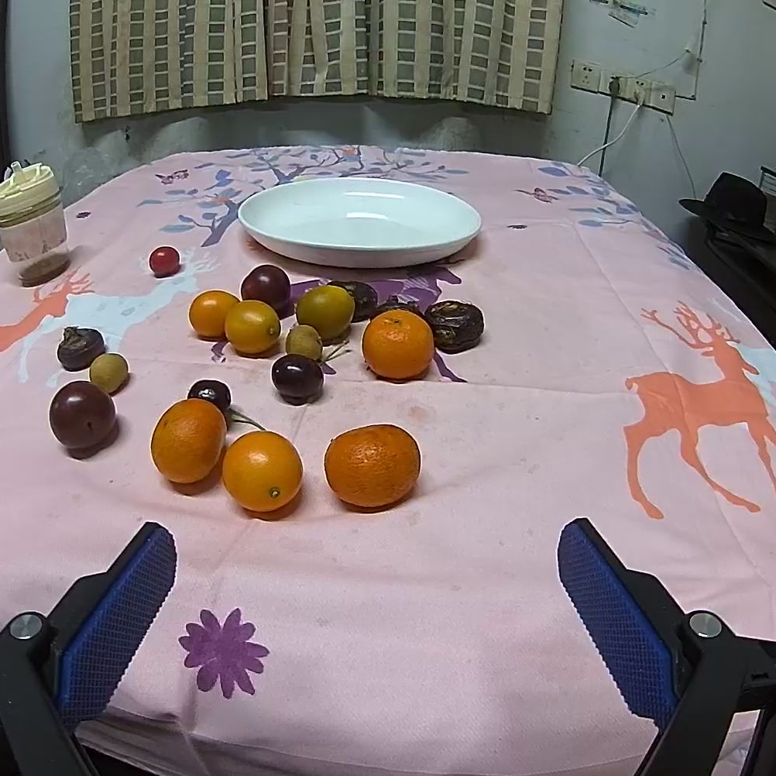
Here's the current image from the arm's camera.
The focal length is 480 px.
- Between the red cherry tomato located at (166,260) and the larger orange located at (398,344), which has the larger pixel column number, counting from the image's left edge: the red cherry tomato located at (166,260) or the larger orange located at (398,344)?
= the larger orange
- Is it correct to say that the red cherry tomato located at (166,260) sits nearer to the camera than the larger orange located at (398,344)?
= no
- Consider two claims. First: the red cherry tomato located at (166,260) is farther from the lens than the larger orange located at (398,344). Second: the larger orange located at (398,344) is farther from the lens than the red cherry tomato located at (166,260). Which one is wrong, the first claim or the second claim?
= the second claim
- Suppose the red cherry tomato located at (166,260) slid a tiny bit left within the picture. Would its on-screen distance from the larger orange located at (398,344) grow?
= yes
